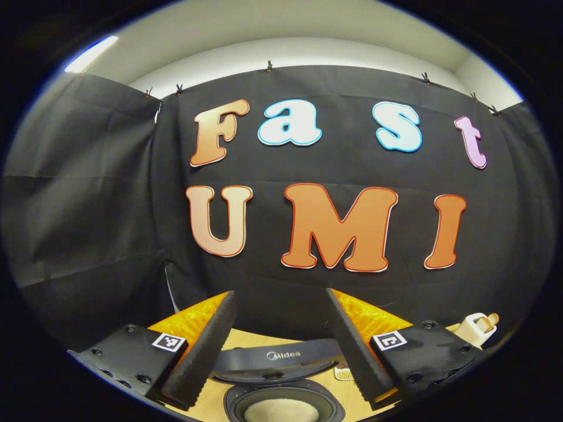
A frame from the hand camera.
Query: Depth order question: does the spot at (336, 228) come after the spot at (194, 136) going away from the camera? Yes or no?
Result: no
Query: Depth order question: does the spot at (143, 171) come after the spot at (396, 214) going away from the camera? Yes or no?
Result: yes
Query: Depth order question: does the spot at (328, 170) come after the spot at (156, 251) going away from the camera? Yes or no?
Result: no
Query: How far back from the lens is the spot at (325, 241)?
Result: It's 575 millimetres away.
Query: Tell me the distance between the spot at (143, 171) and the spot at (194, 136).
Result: Estimated: 322 millimetres.
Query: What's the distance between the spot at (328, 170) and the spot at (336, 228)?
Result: That's roughly 212 millimetres.
